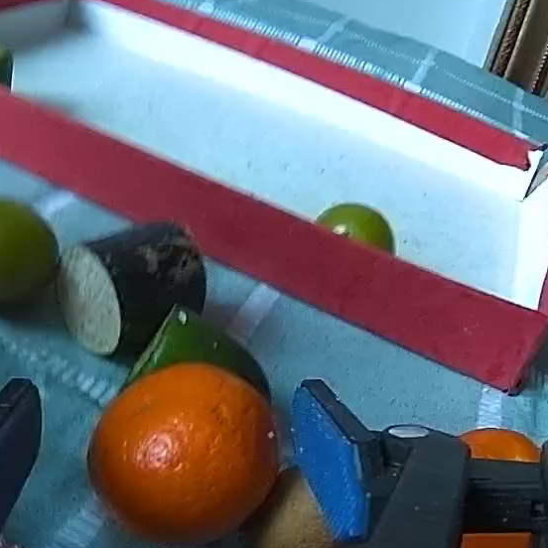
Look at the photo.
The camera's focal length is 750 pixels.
Question: Would turning the camera right swing it toward or away from the orange near <182, 460>?
Answer: away from

Question: Which half of the photo could be discarded by mistake without losing the part of the red box near <171, 92>, right or left?
Answer: right

